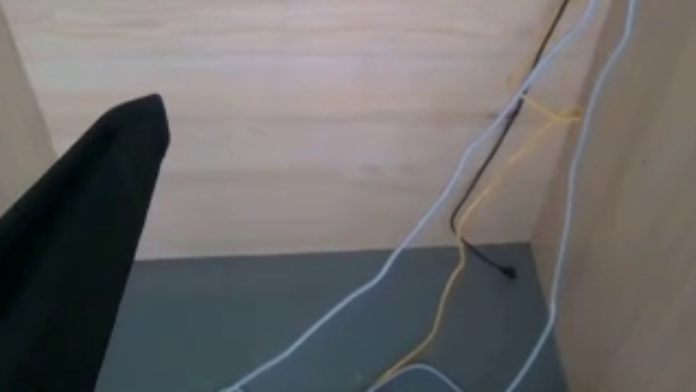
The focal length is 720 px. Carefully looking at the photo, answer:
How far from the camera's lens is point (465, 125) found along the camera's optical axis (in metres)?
1.052

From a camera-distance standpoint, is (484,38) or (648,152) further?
(484,38)

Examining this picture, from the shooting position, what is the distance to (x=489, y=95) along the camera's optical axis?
3.305ft

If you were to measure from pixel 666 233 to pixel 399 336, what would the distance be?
1.595ft

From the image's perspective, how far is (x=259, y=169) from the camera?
3.624 ft

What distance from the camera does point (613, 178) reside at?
92.3 centimetres

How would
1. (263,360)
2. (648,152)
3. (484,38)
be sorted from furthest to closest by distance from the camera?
(263,360) > (484,38) > (648,152)

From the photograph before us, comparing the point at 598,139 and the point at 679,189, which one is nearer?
the point at 679,189

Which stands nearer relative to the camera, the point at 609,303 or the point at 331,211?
the point at 609,303

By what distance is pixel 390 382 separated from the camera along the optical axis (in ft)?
3.682

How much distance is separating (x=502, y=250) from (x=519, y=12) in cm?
47.9

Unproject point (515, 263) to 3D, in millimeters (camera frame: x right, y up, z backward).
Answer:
(284, -114, -1235)

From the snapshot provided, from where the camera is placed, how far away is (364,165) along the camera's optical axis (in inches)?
43.56

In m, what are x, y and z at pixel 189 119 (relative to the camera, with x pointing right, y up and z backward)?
(-0.212, 0.104, -1.022)

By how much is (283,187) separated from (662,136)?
561 mm

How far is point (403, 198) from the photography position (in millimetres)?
1171

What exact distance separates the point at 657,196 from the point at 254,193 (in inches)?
23.23

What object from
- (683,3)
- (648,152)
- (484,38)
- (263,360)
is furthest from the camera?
(263,360)

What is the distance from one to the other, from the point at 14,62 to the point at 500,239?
78.2 centimetres

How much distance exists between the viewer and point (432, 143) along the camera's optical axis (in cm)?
107.8

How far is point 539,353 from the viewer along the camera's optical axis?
1.148m

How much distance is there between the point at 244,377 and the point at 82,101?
0.459 metres

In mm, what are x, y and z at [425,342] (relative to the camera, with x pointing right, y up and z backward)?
(124, -227, -1159)
